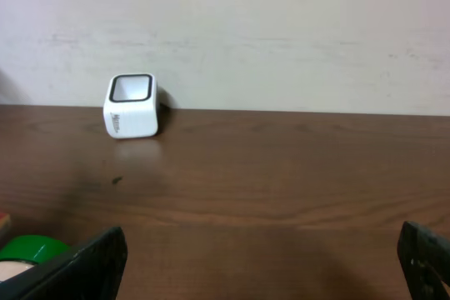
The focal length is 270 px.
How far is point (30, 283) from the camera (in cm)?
6.0
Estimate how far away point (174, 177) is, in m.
0.39
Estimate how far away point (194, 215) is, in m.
0.33
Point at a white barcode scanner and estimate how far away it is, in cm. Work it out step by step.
Location: (131, 102)
Endpoints: (103, 105), (157, 105)
Size in pixels = 157 - 103 = 54 px
Actual size ≈ 9.0 cm
Depth = focal length × actual size / size in pixels = 270 × 9.0 / 54 = 45.0 cm
